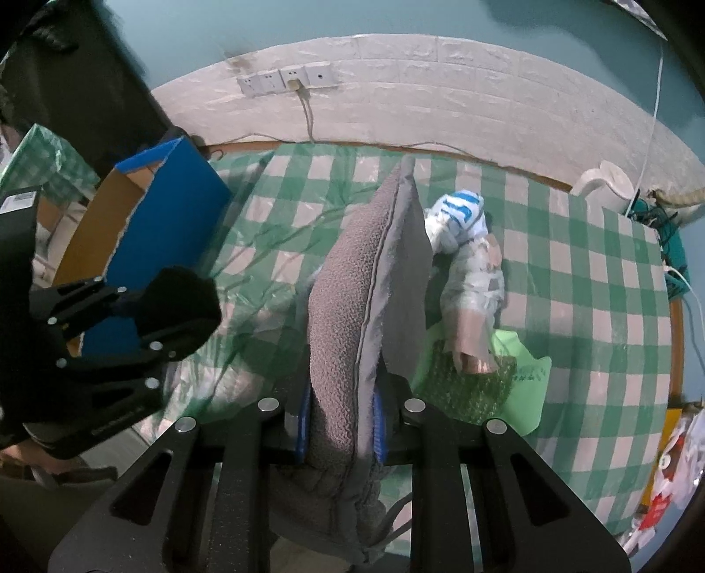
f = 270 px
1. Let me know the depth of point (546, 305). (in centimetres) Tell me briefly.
Roughly 21.7 cm from the viewpoint.
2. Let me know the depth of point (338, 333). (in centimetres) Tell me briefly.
Roughly 9.2 cm from the viewpoint.
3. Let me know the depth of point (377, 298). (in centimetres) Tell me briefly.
Roughly 9.7 cm from the viewpoint.
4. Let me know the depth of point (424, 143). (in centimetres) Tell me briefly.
Roughly 72.2 cm from the viewpoint.
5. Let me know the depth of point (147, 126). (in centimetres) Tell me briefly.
Roughly 79.1 cm from the viewpoint.
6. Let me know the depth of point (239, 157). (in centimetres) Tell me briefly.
Roughly 35.5 cm from the viewpoint.
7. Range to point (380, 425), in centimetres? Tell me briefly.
Point (380, 425) sits about 7.3 cm away.
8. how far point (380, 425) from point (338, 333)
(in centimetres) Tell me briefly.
Roughly 3.4 cm.
